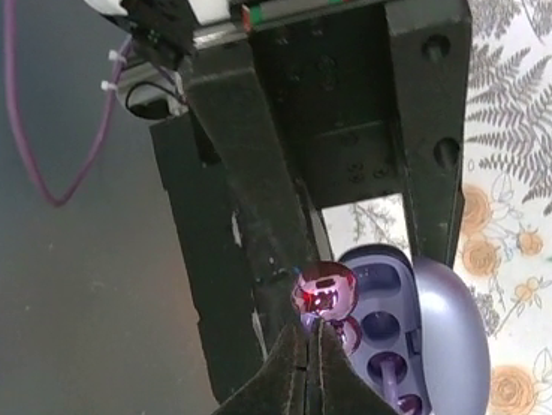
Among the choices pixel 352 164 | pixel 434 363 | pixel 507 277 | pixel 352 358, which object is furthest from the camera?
pixel 507 277

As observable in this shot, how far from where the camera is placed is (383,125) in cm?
20.5

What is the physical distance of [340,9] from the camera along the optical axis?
0.164 meters

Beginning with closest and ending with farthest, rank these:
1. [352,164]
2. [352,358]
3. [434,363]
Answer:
[434,363], [352,358], [352,164]

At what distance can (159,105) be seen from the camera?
1.869 ft

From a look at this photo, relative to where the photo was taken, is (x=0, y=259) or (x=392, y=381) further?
(x=0, y=259)

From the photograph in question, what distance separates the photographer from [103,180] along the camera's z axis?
0.576m

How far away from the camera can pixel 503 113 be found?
471mm

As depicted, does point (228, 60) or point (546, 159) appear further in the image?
point (546, 159)

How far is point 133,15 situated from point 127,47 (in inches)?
7.19

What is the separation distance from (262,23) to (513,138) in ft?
1.163

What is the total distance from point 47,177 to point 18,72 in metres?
0.118

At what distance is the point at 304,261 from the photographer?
191 millimetres

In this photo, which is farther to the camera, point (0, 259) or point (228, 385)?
point (0, 259)

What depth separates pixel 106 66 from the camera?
59.6 centimetres

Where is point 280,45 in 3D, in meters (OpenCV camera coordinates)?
(0.002, -0.046, 0.173)

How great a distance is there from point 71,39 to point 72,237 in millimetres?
199

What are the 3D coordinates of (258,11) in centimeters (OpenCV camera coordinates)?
(-0.5, -5.5, 17.2)

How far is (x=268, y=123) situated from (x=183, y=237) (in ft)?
1.239

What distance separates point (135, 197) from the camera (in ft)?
1.845

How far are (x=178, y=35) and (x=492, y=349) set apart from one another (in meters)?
0.330

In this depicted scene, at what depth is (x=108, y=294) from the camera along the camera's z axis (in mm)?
554

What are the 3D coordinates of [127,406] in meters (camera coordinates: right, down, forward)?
(-0.134, 0.181, 0.529)
